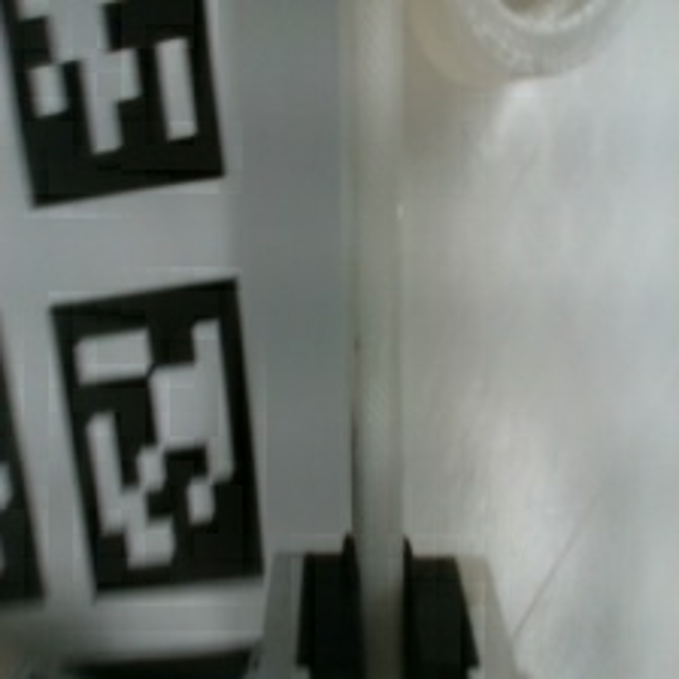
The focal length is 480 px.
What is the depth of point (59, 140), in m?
0.114
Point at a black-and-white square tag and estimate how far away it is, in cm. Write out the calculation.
Position in the image: (156, 392)
Edges: (78, 446), (250, 427)
Size in the image = sqrt((250 - 78)^2 + (446 - 427)^2) = 173 px
Actual size ≈ 4.5 cm
Distance from the camera = focal length * actual size / size in the image = 480 * 4.5 / 173 = 12.5 cm
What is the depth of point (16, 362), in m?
0.122
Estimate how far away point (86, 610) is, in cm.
13.2
